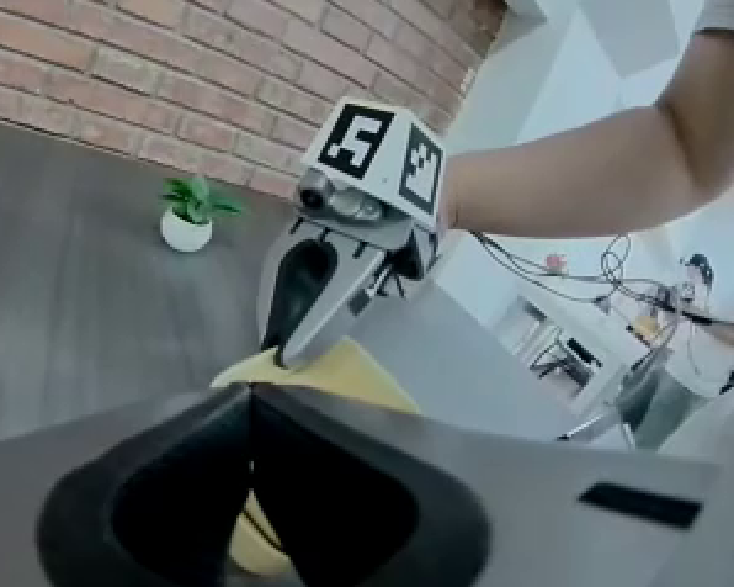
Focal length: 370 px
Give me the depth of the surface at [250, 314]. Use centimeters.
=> 39.2 centimeters from the camera.
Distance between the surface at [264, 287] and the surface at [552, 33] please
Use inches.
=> Around 36.5 inches, point to point.
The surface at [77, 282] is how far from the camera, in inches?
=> I'd say 10.5 inches.
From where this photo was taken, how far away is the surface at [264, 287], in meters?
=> Maybe 0.279 meters.
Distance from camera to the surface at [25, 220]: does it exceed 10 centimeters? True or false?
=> True
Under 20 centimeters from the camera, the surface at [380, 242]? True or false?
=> False
